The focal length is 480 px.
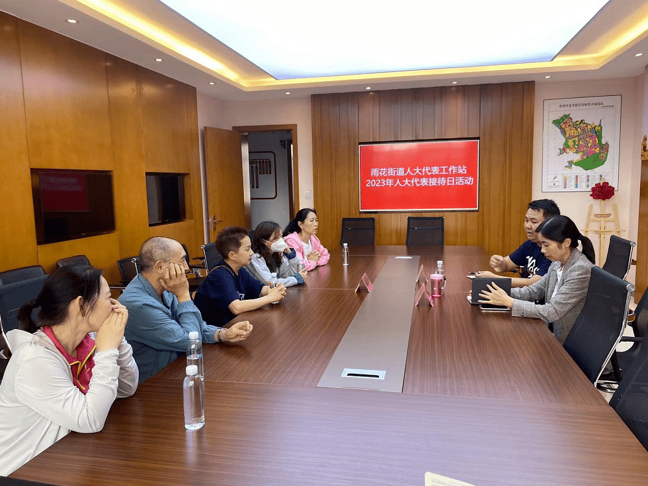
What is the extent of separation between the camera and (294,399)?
59.8 inches

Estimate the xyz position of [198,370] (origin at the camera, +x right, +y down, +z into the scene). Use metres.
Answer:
(-0.37, 0.38, 1.40)

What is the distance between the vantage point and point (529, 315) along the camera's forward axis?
7.83ft

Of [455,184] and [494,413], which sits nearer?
[494,413]

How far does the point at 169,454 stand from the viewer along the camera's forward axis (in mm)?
1213

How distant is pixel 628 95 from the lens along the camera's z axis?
5931mm

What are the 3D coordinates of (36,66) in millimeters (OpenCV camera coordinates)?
(-2193, -1347, 3628)

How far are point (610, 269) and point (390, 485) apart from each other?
133 inches

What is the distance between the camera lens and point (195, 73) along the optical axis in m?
5.21

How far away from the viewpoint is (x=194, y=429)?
1.33m

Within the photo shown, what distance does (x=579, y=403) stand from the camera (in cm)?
144

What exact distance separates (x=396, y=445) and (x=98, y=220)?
3.98 meters

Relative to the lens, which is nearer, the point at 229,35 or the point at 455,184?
the point at 229,35

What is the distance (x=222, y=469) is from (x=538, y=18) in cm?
452

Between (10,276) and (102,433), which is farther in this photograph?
(10,276)

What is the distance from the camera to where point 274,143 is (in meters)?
8.94

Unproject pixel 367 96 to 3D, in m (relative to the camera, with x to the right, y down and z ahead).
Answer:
(0.59, -2.00, 6.48)

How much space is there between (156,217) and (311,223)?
1.93 m

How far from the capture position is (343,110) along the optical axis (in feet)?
21.5

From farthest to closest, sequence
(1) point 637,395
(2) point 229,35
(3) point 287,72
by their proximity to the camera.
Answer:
(3) point 287,72
(2) point 229,35
(1) point 637,395

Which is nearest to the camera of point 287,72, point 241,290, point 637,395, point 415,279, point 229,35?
point 637,395

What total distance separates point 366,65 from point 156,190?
2832 millimetres

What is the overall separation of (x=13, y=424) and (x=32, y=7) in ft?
10.1
